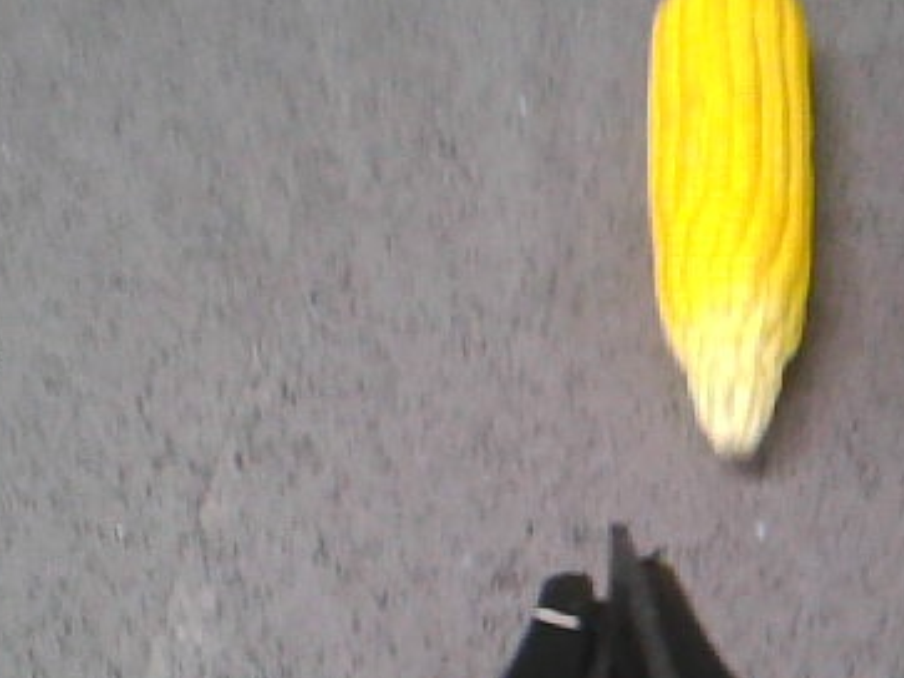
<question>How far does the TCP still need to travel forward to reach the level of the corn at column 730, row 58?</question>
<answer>27.9 centimeters.</answer>
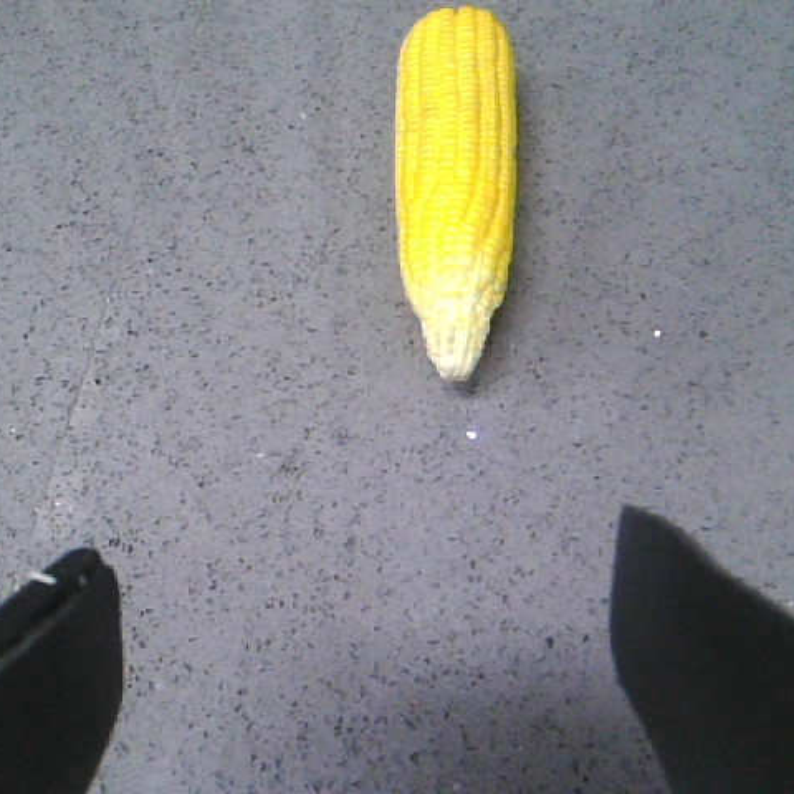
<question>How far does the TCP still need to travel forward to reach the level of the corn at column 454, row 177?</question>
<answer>21.3 centimeters.</answer>
